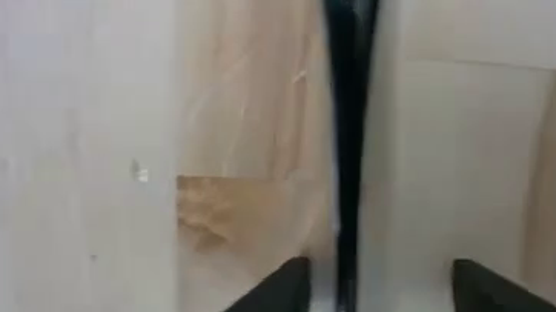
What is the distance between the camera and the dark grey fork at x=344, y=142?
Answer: about 9.4 cm
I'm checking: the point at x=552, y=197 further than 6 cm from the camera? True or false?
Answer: true
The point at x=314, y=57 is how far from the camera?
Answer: about 9.0 cm
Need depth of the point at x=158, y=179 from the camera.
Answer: about 9.6 cm
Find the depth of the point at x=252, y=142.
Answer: about 9.4 cm
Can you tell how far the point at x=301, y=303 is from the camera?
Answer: about 8.8 cm
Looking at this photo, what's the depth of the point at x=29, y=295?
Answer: about 10.3 cm
